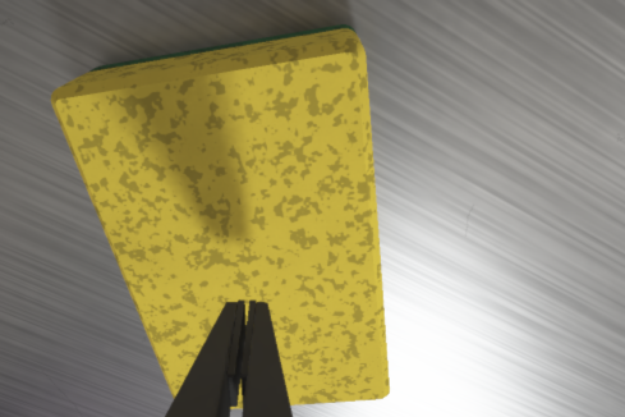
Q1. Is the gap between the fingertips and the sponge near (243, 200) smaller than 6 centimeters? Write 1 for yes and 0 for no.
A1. 1

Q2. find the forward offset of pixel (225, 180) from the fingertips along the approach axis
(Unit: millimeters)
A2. 14 millimeters

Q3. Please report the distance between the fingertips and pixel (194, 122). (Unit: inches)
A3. 1.8 inches

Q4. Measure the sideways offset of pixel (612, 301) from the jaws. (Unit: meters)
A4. 0.111 meters right

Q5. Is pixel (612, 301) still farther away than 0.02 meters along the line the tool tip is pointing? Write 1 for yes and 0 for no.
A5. 1

